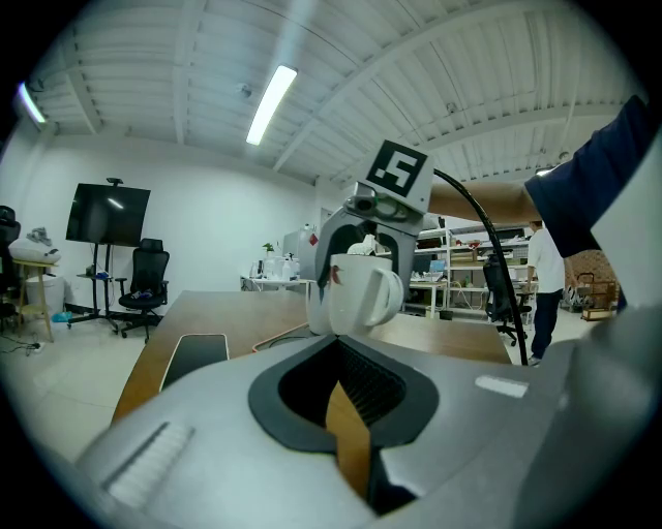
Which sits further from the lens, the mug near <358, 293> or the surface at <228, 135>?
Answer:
the surface at <228, 135>
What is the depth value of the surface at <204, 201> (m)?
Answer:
about 1.99 metres
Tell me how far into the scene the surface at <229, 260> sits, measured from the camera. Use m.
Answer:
about 2.24 metres
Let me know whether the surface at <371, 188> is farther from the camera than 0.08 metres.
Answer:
yes
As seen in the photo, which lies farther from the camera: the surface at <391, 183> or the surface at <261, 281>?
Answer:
the surface at <261, 281>
